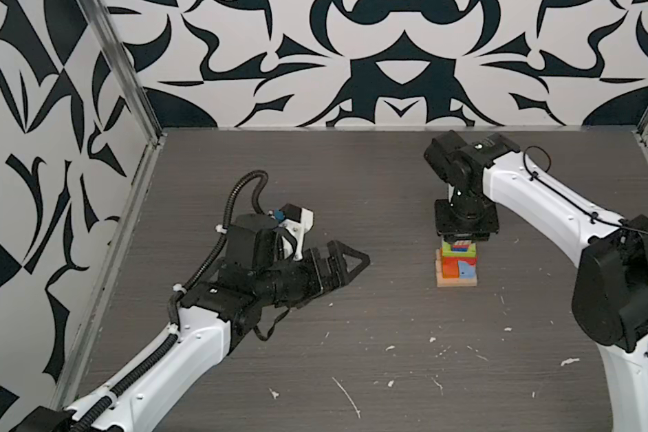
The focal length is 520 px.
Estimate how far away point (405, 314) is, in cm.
94.7
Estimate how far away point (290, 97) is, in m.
1.217
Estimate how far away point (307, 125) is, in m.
1.279
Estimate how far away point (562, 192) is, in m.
0.625
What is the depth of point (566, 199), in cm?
61.3
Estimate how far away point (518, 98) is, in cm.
122.4
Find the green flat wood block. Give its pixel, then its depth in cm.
(447, 249), 94.1 cm
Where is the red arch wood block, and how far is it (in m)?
(450, 266), 0.971 m
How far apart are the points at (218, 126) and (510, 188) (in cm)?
85.1
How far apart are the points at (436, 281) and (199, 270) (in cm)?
46.8
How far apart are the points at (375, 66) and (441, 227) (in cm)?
46.0
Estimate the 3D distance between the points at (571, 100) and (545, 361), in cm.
62.7
